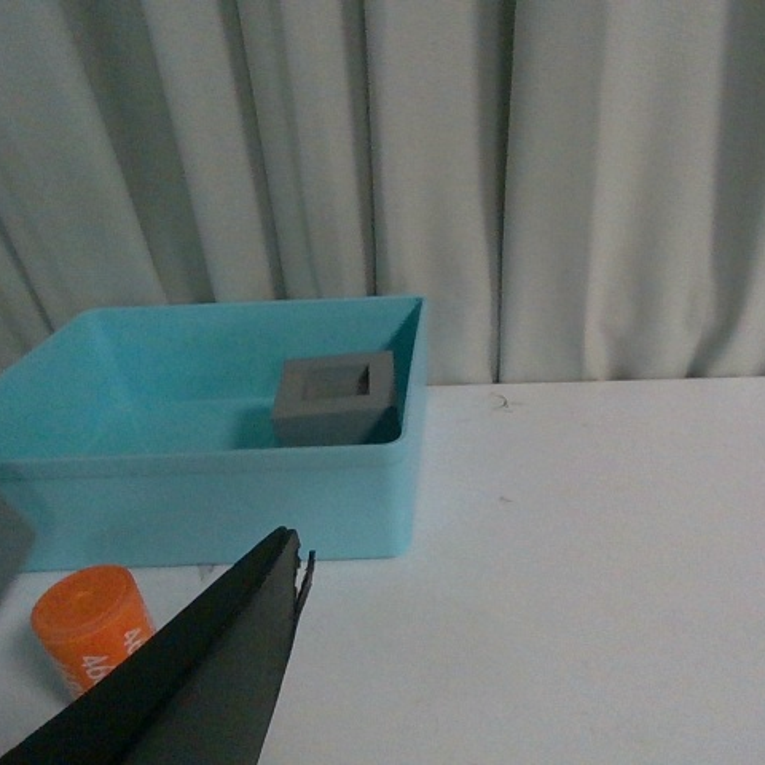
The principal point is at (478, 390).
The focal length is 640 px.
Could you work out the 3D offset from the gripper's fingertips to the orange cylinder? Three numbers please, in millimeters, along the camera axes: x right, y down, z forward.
(-193, 88, 199)
